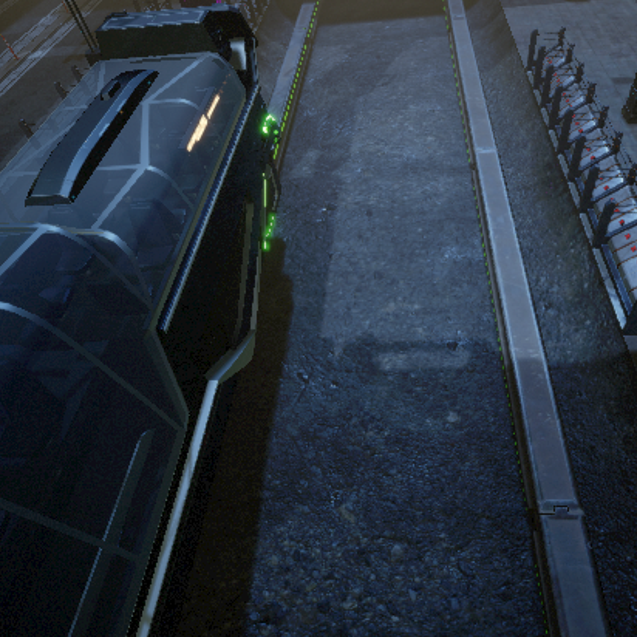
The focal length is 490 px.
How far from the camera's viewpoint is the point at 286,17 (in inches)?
912

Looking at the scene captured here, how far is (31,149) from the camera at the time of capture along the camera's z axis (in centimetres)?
1681

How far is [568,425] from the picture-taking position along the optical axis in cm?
874

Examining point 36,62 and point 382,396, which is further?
point 36,62

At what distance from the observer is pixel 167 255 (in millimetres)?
7561

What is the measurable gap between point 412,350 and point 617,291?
4.31 m

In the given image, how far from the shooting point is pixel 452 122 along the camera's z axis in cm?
1597

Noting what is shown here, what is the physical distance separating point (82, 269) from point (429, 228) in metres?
8.40

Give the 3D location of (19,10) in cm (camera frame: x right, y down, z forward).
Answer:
(-1471, -1545, 2657)

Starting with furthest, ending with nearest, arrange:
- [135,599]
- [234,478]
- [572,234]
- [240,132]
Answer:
[572,234] → [234,478] → [240,132] → [135,599]

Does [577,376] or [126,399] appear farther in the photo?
[577,376]

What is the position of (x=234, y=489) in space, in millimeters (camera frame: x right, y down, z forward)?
(-1477, 3123, 9439)

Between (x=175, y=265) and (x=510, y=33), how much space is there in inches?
670

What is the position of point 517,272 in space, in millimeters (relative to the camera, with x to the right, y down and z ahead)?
(4421, -1010, 10444)

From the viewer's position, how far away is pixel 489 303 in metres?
11.0

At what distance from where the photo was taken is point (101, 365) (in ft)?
17.3

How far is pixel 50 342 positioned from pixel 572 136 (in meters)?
12.3

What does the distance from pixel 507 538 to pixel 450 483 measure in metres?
1.28

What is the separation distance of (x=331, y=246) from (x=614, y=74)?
35.0ft

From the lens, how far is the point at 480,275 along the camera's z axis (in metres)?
11.5

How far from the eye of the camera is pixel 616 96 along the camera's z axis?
13.5 meters

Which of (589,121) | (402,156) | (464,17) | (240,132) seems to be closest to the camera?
(240,132)

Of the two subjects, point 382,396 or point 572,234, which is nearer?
point 382,396
